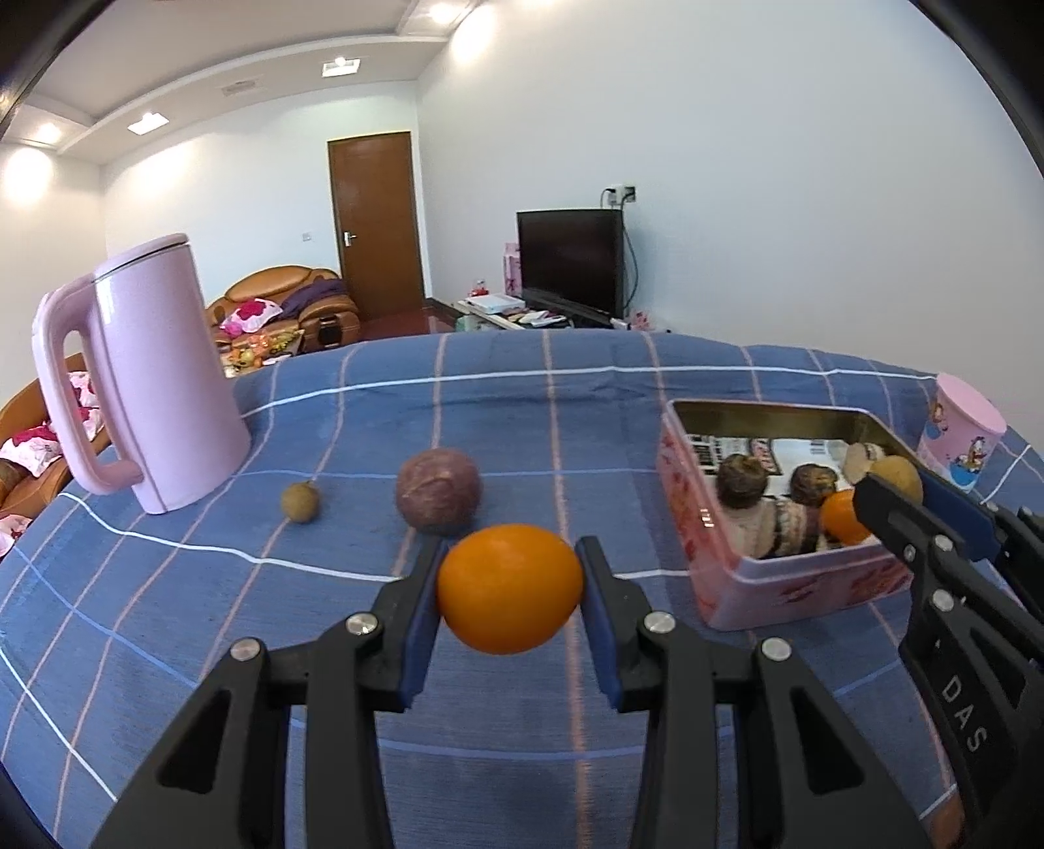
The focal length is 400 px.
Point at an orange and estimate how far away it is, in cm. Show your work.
Pixel: (509, 582)
Edges: (437, 589), (582, 589)
Size in the image = 582 - 437 = 145 px
Physical size: about 3.6 cm
Distance from the camera = focal length * physical size / size in the image = 400 * 3.6 / 145 = 9.9 cm
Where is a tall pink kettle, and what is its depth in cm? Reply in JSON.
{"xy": [179, 434], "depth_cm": 24.1}
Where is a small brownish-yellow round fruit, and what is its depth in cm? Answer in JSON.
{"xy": [299, 502], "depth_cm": 22.8}
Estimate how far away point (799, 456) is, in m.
0.261
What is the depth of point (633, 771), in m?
0.107
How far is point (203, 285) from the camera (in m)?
2.872
